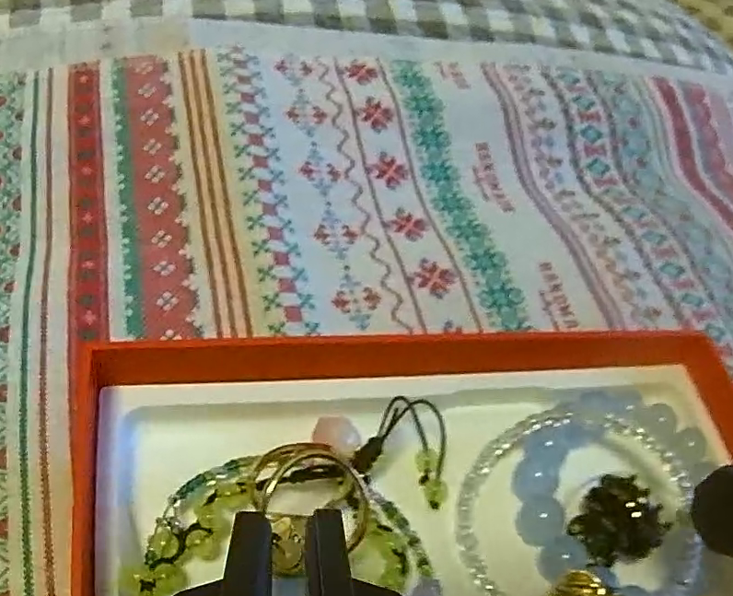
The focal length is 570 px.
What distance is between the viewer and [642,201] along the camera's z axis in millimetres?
318

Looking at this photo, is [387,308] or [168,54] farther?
[168,54]

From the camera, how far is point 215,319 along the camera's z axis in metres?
0.22

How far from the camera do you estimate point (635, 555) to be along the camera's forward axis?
0.15 meters

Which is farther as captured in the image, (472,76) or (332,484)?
(472,76)

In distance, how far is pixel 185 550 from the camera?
12.8 cm

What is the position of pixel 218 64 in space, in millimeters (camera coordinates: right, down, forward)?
(-67, -109, 289)

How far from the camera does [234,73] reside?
11.34 inches

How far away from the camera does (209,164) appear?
0.853 feet

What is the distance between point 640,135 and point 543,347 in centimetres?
20.8

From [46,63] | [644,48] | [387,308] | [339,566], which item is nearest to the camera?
[339,566]

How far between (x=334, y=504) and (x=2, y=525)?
3.69 inches

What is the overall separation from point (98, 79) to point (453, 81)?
6.81 inches

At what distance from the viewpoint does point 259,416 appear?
0.505ft

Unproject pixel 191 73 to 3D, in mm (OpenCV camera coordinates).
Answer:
(-78, -104, 283)

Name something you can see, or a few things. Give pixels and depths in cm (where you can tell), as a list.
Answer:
- small gold earring [288,543]
- gold ring [301,455]
- red box [389,348]: 16.3 cm
- pale blue bead bracelet [541,519]
- green bead bracelet [159,546]

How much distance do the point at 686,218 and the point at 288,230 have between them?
201 millimetres

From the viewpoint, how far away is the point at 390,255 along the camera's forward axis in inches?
10.09
